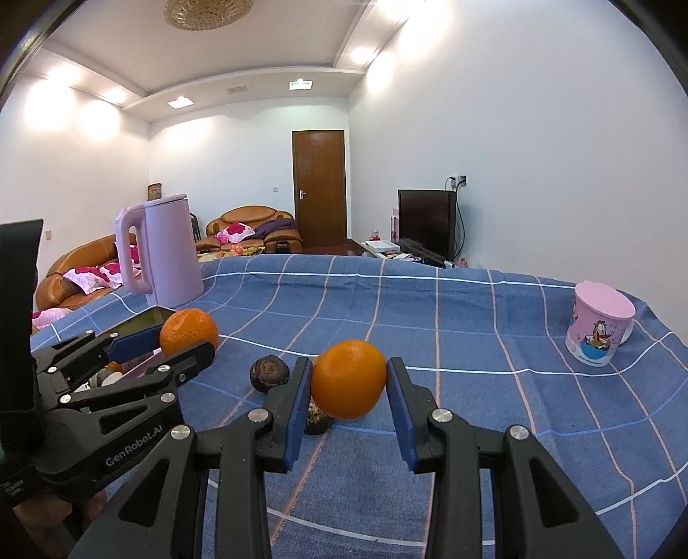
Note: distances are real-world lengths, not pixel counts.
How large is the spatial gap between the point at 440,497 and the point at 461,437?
0.022m

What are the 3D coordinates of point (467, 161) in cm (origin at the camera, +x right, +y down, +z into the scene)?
(75.8, -84.0, 137.9)

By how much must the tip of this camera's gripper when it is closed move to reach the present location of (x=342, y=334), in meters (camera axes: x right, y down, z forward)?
(-0.007, 0.014, 0.211)

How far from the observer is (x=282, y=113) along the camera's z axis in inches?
139.98

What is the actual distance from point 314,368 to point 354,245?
432.8 cm

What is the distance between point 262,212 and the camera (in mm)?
3737

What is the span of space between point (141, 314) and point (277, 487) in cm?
32.6

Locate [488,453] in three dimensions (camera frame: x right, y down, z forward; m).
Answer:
(0.042, 0.047, 0.060)

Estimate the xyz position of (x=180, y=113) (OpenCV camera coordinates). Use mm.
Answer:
(-2869, -3143, 3053)

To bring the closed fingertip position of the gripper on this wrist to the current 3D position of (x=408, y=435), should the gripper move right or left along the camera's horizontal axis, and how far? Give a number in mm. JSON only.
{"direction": "right", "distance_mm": 18}

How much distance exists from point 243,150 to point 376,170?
2.307 meters

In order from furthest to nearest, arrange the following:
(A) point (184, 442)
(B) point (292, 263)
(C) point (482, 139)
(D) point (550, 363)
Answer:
(C) point (482, 139) > (B) point (292, 263) > (D) point (550, 363) > (A) point (184, 442)

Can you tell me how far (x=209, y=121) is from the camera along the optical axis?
3.269 metres

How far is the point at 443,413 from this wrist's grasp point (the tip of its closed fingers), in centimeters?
6.2

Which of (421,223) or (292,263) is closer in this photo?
(292,263)

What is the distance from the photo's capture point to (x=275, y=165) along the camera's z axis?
12.578 feet

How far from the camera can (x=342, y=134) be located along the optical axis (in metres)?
3.906

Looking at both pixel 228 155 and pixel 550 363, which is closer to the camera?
pixel 550 363

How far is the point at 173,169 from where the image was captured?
3378 mm

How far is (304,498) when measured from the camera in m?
0.137

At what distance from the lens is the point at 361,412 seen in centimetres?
10.9

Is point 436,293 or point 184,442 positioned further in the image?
point 436,293

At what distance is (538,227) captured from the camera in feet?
3.174

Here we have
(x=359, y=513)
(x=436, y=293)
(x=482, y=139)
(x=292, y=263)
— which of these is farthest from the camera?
(x=482, y=139)

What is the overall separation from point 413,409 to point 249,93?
4.688 metres

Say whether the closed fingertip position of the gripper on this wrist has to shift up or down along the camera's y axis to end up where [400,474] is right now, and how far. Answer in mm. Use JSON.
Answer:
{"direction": "down", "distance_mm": 89}

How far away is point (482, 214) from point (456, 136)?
585 mm
